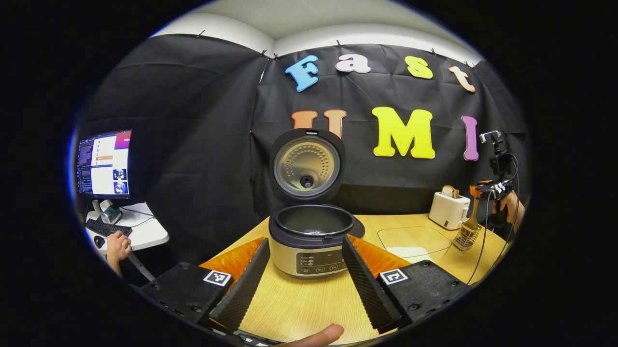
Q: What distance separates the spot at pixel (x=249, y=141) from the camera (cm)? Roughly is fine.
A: 89 centimeters
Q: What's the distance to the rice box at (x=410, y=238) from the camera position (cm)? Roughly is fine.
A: 42 centimeters
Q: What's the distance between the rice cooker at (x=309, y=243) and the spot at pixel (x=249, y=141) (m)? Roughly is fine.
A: 0.83 meters
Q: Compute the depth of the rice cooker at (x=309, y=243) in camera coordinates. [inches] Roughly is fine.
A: 10 inches
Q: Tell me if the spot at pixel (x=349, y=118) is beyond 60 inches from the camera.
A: no
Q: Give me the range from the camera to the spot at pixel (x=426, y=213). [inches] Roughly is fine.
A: 24 inches
